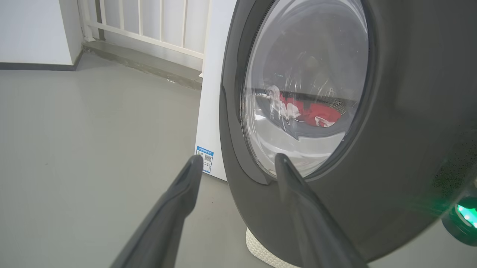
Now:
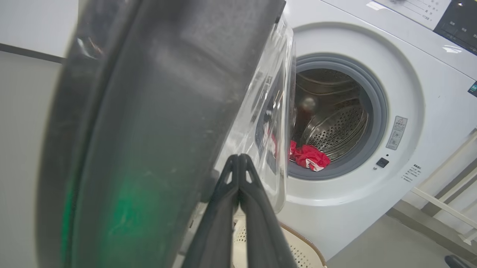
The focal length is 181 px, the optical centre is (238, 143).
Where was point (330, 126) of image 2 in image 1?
[336, 80]
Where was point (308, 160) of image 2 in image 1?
[317, 117]
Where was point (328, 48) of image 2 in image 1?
out of view
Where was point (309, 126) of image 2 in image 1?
[315, 86]
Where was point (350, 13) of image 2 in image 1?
out of view
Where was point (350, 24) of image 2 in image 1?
out of view
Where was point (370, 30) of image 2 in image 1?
out of view
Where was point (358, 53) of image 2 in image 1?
out of view
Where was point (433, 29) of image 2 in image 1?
out of view
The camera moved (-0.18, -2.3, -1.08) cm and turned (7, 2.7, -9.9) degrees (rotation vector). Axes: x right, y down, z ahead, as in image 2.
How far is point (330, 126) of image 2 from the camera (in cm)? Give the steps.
In image 1: (336, 80)
Lens distortion: small
Without the rotation = (336, 80) rotated by (-7, -2.7, 9.9) degrees = (330, 121)
Shift in y = 121 - 126 = -5 px, too small to triangulate
Depth by eye ≈ 80.5 cm
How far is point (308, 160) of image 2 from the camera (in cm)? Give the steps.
In image 1: (317, 117)
Lens distortion: small
Without the rotation = (317, 117) rotated by (-7, -2.7, 9.9) degrees = (308, 152)
Shift in y = 152 - 160 = -8 px, too small to triangulate
Depth by eye ≈ 57.3 cm
